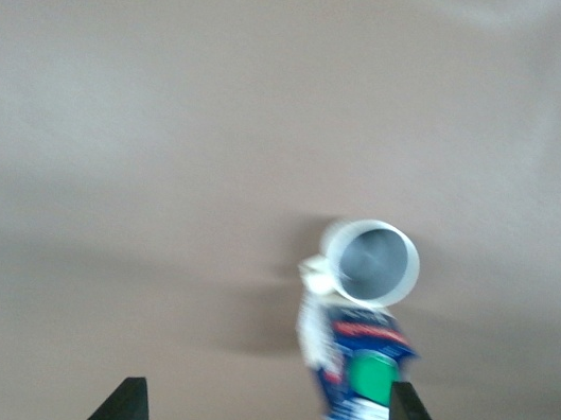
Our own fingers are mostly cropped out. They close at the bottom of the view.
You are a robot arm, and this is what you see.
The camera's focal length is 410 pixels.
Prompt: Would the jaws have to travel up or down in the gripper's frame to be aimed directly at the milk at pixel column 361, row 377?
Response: down

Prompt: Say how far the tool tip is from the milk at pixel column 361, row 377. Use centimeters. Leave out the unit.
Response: 17.8

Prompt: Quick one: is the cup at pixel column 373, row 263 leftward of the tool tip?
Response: No

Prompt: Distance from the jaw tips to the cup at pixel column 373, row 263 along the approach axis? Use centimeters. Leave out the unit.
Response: 33.9

